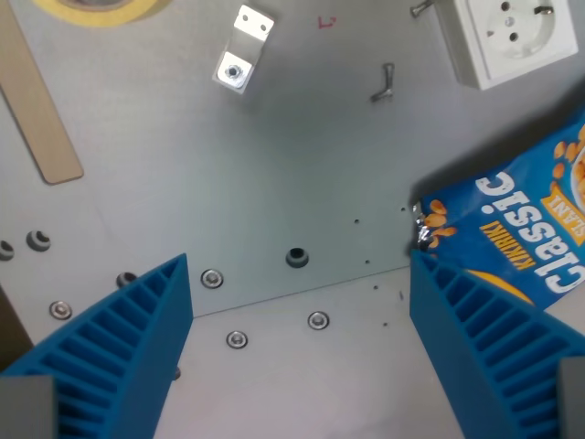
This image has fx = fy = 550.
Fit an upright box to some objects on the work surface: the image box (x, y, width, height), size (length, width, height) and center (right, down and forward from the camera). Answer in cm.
metal bracket: [213, 5, 61, 89], [5.1, 2.2, 3.0], [-3.2, -11.1, 36.3] cm

